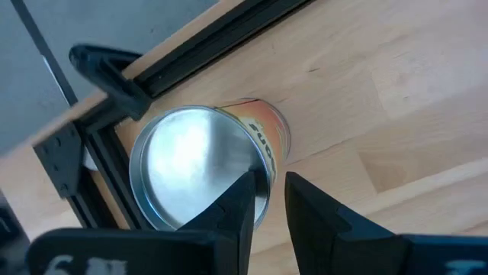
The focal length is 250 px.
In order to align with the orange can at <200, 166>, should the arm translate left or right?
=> Left
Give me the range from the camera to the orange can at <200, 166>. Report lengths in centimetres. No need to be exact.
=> 12 centimetres
